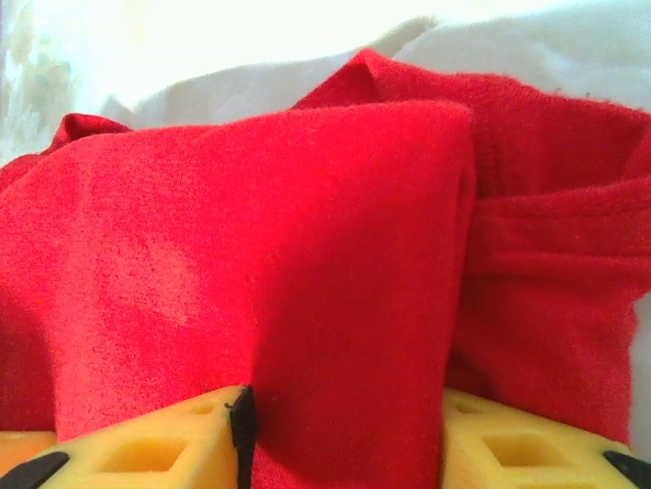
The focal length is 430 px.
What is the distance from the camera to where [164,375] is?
11.6cm

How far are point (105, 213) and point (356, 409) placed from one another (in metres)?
0.090

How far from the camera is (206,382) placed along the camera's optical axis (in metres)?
0.107

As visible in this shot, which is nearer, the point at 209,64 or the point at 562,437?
the point at 562,437

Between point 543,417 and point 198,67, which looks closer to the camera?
point 543,417

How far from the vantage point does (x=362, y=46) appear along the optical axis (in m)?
0.109

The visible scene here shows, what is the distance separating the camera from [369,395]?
0.270 ft

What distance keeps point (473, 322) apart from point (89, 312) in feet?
0.364

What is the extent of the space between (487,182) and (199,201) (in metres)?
0.070

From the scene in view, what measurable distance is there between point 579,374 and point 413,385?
0.028 metres

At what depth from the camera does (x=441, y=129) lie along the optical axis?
78 mm

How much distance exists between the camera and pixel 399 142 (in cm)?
8.1

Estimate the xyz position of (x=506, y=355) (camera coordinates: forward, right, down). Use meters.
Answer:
(0.079, 0.034, 0.021)

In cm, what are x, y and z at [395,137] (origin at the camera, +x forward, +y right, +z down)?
(8.1, 1.3, -2.0)

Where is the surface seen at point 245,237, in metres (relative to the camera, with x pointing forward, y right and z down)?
(0.100, -0.018, -0.002)

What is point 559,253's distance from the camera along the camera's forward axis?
0.075 metres

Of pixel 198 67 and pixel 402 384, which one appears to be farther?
pixel 198 67

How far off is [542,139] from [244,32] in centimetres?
10.0

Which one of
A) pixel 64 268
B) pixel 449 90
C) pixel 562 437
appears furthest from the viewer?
pixel 64 268

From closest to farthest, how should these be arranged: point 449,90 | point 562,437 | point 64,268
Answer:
1. point 562,437
2. point 449,90
3. point 64,268

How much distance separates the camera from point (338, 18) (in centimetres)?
11.4

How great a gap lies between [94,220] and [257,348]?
68mm

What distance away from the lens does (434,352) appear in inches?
3.04
